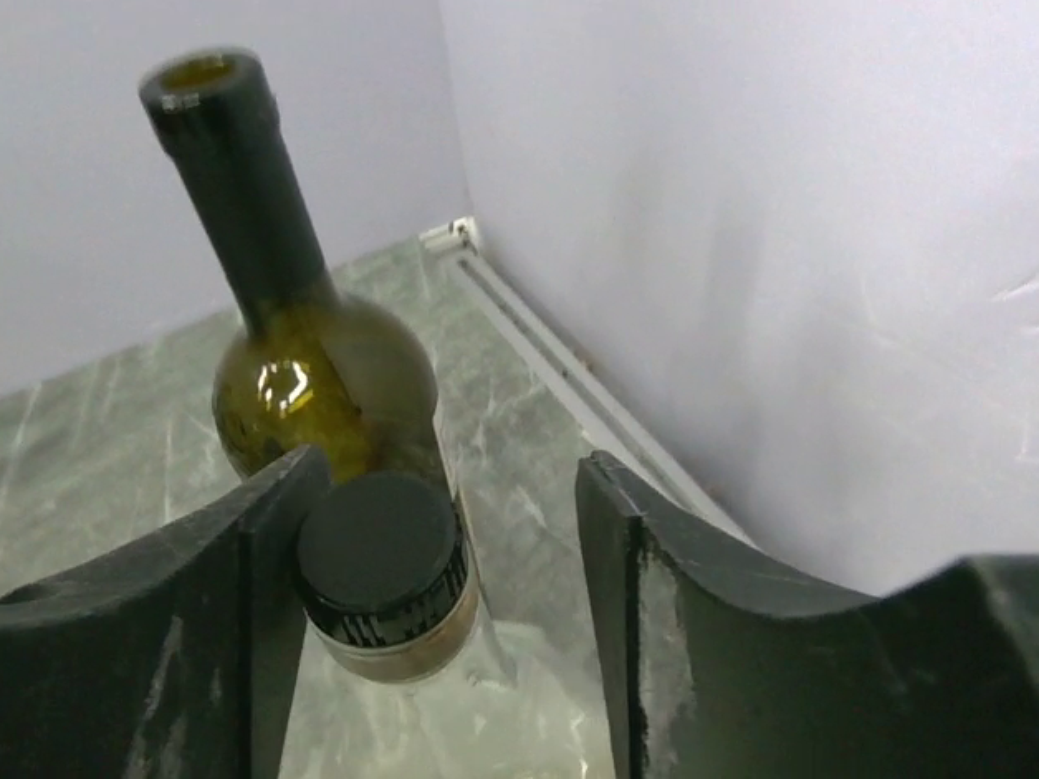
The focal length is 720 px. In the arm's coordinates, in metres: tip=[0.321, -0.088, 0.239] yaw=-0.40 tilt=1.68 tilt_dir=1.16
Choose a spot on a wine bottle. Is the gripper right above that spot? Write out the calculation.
Wine bottle: at (323, 381)
Going straight down, the gripper lands: below the image
Gap right in the image ≈ -0.045 m
Gap up in the image ≈ 0.059 m
Image right, in the arm's axes = (cos(yaw), sin(yaw)) = (cos(-0.40), sin(-0.40)) = (0.921, -0.389)
Image up, in the arm's axes = (-sin(yaw), cos(yaw)) = (0.389, 0.921)
Move = gap right * image right + gap up * image up = -0.045 * (0.921, -0.389) + 0.059 * (0.389, 0.921) = (-0.018, 0.072) m
New position = tip + move = (0.321, -0.088) + (-0.018, 0.072) = (0.303, -0.016) m
Distance to move = sqrt((-0.018)^2 + 0.072^2) = 0.074 m
Lined up (within 0.02 m)? 0.074 >= 0.02, so no
